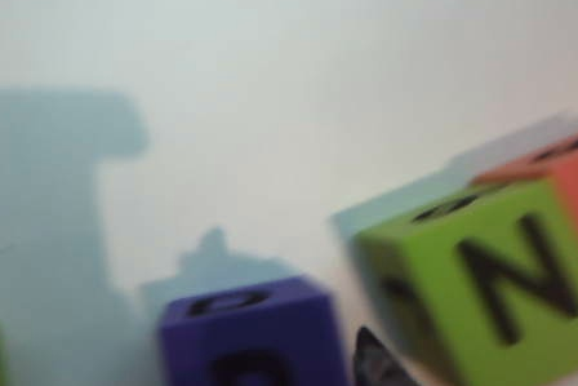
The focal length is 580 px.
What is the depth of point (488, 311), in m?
0.16
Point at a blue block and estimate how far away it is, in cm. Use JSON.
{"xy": [252, 351], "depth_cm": 15.8}
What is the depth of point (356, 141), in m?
0.22
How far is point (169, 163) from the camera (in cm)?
21.7
